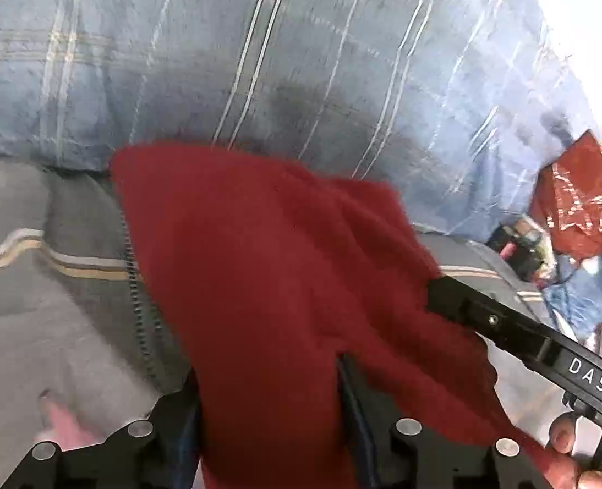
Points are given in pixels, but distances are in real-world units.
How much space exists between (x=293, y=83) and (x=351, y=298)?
18.8cm

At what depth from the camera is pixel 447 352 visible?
0.477ft

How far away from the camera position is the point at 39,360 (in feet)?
0.378

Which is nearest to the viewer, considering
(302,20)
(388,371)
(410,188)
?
(388,371)

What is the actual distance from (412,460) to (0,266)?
20.4 cm

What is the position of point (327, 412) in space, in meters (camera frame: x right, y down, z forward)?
(0.009, 0.051, 0.095)

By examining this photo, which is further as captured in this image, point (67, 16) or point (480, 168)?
point (480, 168)

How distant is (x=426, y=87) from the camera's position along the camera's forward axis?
0.310m

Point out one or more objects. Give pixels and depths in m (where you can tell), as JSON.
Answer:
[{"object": "large blue plaid pillow", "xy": [215, 27], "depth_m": 0.203}, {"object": "small red knit garment", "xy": [265, 286]}, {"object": "red shiny bag", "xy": [590, 198]}]

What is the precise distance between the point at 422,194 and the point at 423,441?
1.142 ft

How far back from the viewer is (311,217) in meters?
0.162

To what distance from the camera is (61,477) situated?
0.175ft

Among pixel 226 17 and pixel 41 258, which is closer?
pixel 41 258

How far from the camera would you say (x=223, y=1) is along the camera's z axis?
0.195 metres

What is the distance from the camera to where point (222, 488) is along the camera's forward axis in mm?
85

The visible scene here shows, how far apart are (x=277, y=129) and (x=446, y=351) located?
209 mm

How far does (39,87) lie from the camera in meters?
0.158

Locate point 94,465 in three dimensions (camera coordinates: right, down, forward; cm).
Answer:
(-5.1, 5.5, 6.1)
